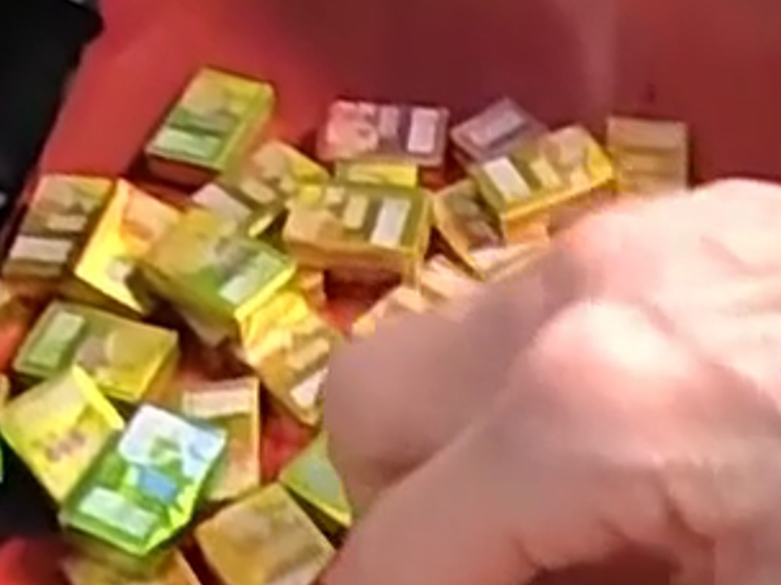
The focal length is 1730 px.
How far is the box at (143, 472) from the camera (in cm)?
28.0
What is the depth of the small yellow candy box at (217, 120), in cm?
34.9
